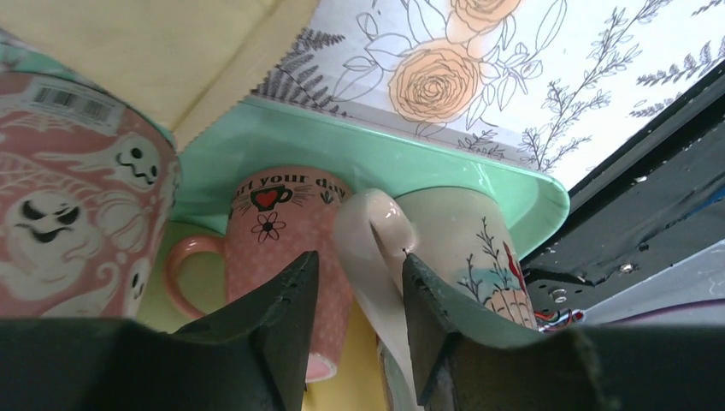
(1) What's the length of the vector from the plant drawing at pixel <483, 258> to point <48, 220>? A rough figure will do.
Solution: 17 cm
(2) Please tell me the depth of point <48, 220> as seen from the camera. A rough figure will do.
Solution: Somewhere near 11 cm.
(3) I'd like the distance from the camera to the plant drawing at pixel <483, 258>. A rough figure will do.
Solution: It's roughly 18 cm from the lens.
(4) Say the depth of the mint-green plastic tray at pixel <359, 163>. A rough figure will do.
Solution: Its depth is about 19 cm.
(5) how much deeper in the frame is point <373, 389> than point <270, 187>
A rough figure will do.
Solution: I'd say 7 cm.
